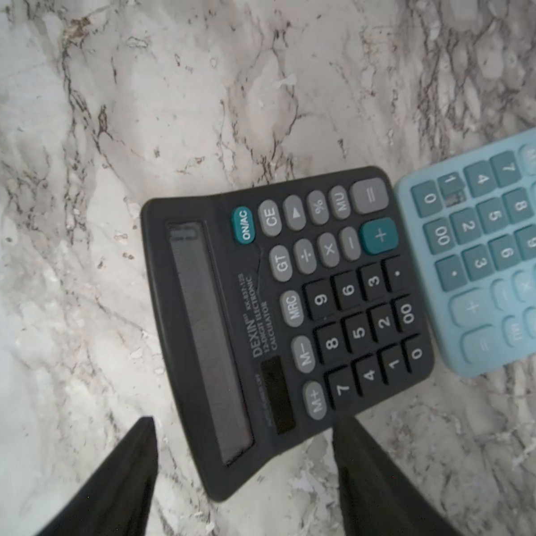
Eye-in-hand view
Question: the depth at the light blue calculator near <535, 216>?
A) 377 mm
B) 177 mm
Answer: B) 177 mm

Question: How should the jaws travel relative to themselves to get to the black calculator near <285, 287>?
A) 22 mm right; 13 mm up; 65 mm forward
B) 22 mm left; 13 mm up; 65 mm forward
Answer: A) 22 mm right; 13 mm up; 65 mm forward

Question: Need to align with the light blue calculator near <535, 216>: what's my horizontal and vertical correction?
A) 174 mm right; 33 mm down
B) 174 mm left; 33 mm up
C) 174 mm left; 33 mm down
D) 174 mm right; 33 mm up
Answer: D) 174 mm right; 33 mm up

